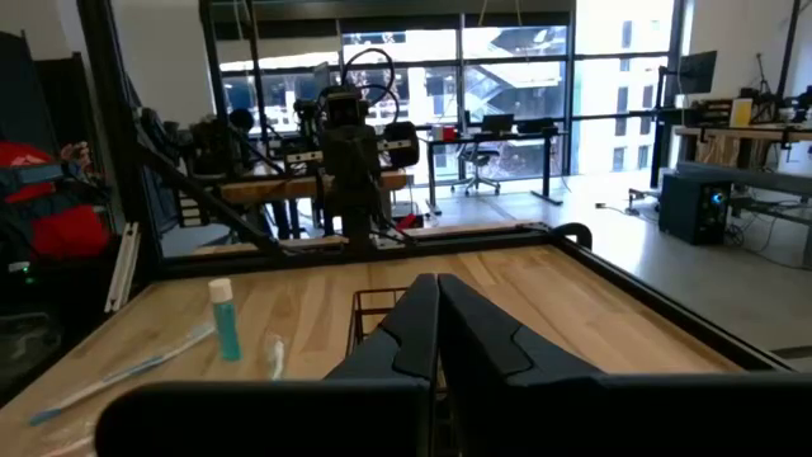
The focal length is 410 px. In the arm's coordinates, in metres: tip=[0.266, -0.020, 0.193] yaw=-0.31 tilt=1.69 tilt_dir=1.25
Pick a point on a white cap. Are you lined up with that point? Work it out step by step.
White cap: pixel (221, 293)
Where the gripper would land if lowered vertically: below the image
Gap right in the image ≈ -0.213 m
Gap up in the image ≈ 0.305 m
Image right, in the arm's axes = (cos(yaw), sin(yaw)) = (cos(-0.31), sin(-0.31)) = (0.952, -0.305)
Image up, in the arm's axes = (-sin(yaw), cos(yaw)) = (0.305, 0.952)
Move = gap right × image right + gap up × image up = -0.213 × (0.952, -0.305) + 0.305 × (0.305, 0.952) = (-0.110, 0.355) m
New position = tip + move = (0.266, -0.020) + (-0.110, 0.355) = (0.156, 0.335) m
Distance to move = √((-0.110)² + 0.355²) = 0.372 m
Lined up (within 0.02 m)? 0.372 ≥ 0.02, so no
